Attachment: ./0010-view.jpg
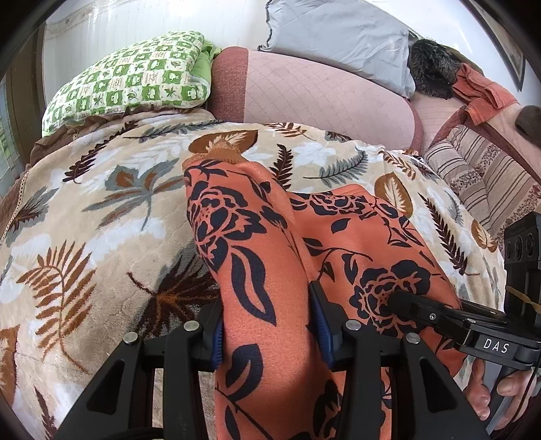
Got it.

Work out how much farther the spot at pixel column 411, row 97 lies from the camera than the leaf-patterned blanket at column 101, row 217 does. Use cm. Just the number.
45

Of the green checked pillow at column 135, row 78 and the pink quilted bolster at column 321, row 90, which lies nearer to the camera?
green checked pillow

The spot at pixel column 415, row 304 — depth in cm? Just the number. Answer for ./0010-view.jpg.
11

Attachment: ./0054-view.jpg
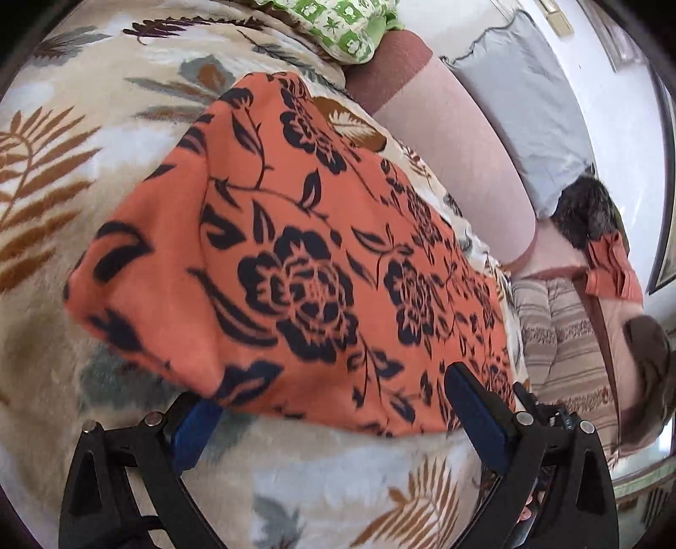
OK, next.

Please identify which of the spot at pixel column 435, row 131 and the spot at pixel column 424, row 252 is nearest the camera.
spot at pixel column 424, row 252

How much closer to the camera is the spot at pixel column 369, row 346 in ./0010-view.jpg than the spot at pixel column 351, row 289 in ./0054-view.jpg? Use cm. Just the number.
9

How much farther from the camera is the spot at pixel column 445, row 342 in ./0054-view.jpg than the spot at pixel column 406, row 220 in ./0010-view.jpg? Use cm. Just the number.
5

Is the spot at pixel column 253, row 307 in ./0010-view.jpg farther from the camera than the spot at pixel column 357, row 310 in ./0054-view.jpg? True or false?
false

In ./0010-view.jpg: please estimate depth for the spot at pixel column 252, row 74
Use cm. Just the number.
43

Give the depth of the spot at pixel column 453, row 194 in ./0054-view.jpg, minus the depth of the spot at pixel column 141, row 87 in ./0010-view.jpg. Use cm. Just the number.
24

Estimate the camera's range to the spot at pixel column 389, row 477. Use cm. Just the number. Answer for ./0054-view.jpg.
15

